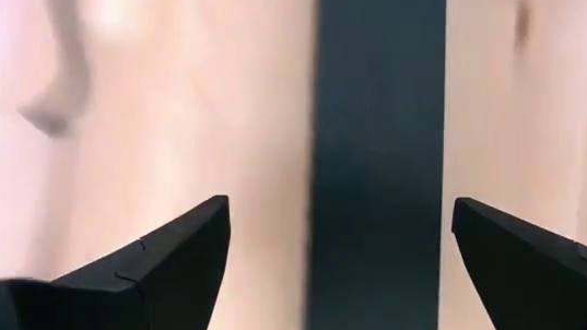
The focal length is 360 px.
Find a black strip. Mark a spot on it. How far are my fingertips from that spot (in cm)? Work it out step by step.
Where the fingertips would meet: at (348, 217), depth: about 11.0 cm
Black strip: at (379, 93), depth: about 17.6 cm
Forward = object depth - fingertip depth = 17.6 - 11.0 = 6.6 cm
Right of the fingertips: about 2.2 cm
Down from the fingertips: about -5.0 cm
Total distance = sqrt(forward^2 + right^2 + down^2) = sqrt(6.6^2 + 2.2^2 + (-5.0)^2) = 8.6 cm
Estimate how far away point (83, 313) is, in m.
0.05
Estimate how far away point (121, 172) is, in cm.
16.9
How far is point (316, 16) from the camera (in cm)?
17.7
